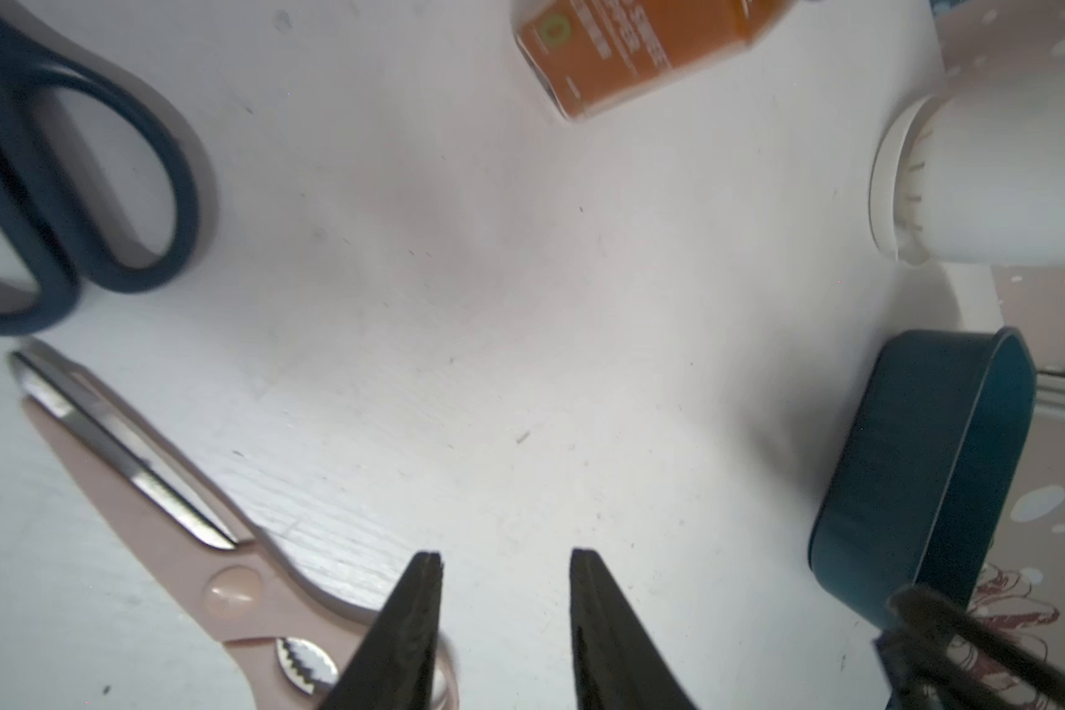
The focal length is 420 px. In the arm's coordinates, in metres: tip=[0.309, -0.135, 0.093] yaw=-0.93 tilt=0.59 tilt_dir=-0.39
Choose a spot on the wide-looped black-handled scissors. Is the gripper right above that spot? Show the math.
Wide-looped black-handled scissors: at (40, 210)
Spot straight below the gripper: (404, 434)
Gap right in the image ≈ -0.090 m
Gap up in the image ≈ 0.077 m
Image right, in the arm's axes = (cos(yaw), sin(yaw)) = (cos(-0.93), sin(-0.93)) = (0.598, -0.802)
Image up, in the arm's axes = (-sin(yaw), cos(yaw)) = (0.802, 0.598)
Move = gap right × image right + gap up × image up = -0.090 × (0.598, -0.802) + 0.077 × (0.802, 0.598) = (0.008, 0.118) m
Target = tip + move = (0.309, -0.135) + (0.008, 0.118) = (0.317, -0.017) m
Distance to move = √(0.008² + 0.118²) = 0.118 m
Lined up (within 0.02 m)? 0.118 ≥ 0.02, so no
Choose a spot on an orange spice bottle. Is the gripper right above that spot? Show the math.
Orange spice bottle: at (628, 27)
Spot straight below the gripper: (404, 434)
Gap right in the image ≈ 0.060 m
Gap up in the image ≈ 0.130 m
Image right, in the arm's axes = (cos(yaw), sin(yaw)) = (cos(-0.93), sin(-0.93)) = (0.598, -0.802)
Image up, in the arm's axes = (-sin(yaw), cos(yaw)) = (0.802, 0.598)
Move = gap right × image right + gap up × image up = 0.060 × (0.598, -0.802) + 0.130 × (0.802, 0.598) = (0.140, 0.030) m
Target = tip + move = (0.309, -0.135) + (0.140, 0.030) = (0.449, -0.105) m
Distance to move = √(0.140² + 0.030²) = 0.143 m
Lined up (within 0.02 m)? 0.143 ≥ 0.02, so no
